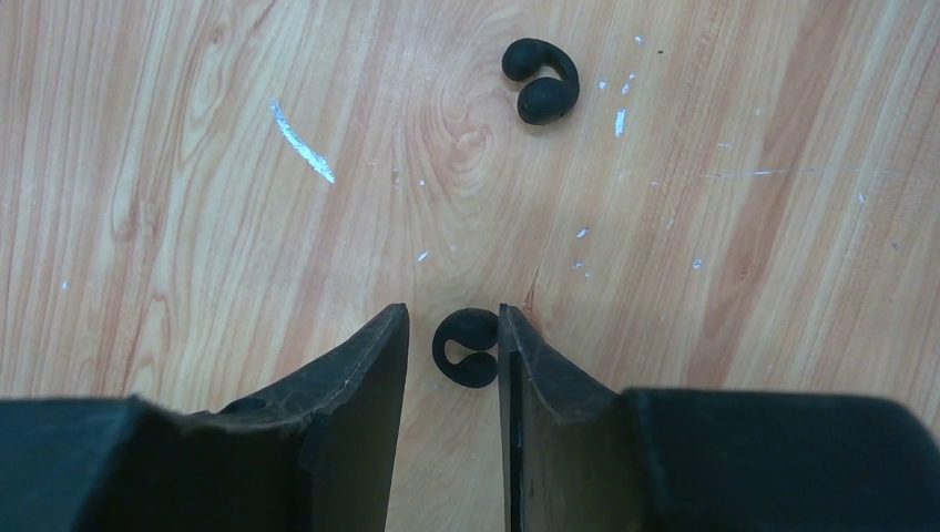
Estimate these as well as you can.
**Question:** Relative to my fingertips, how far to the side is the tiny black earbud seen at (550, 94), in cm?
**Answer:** 3.1 cm to the right.

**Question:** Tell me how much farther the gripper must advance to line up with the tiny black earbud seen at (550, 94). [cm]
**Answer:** Approx. 4.9 cm.

